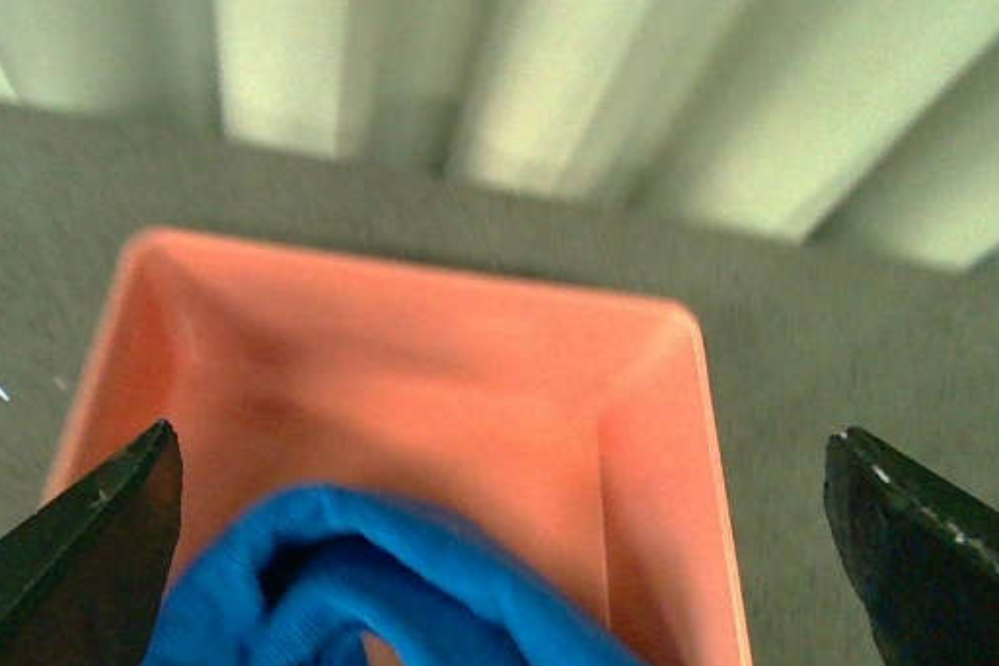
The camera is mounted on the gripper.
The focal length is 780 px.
Euclidean distance to the bright blue towel seen at [388, 614] from fingertips - 19.3 centimetres.
the bin seen at [446, 363] from gripper fingertips - 29.8 centimetres.
